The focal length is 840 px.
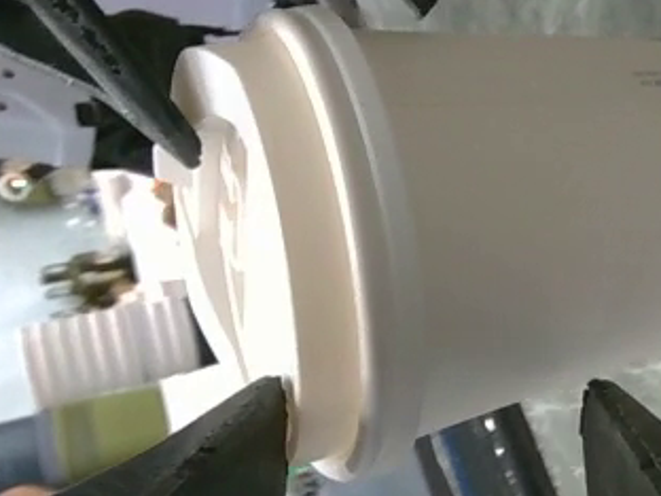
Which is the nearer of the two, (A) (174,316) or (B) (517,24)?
(B) (517,24)

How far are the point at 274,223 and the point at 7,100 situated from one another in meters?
0.379

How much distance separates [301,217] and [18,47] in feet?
0.312

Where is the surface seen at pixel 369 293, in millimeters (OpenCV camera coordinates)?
(6, 7, 120)

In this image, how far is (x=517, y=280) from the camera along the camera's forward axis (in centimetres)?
12.8

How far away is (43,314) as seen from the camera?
3.004 metres

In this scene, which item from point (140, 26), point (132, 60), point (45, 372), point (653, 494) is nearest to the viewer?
point (653, 494)

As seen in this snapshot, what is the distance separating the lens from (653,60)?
15.4 cm

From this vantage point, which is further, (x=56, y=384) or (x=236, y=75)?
(x=56, y=384)

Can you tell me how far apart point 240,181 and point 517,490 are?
252 millimetres

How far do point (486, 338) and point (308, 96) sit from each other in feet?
0.152

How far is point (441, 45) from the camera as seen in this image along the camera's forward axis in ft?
0.466

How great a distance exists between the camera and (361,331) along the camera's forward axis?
0.403 feet

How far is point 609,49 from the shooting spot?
15.5cm

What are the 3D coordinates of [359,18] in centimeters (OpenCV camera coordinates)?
(1.8, -13.1, 48.5)

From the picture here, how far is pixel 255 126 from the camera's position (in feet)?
0.427

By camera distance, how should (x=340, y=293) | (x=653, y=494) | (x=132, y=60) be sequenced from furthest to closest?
(x=132, y=60) > (x=340, y=293) > (x=653, y=494)

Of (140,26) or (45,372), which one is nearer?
(140,26)

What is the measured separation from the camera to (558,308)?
13.3 cm

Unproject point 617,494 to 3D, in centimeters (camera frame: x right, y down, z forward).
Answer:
(3.9, 3.4, 10.9)

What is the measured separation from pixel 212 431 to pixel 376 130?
1.92 inches

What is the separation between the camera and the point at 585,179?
0.437 feet

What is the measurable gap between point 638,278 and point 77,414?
2.577m
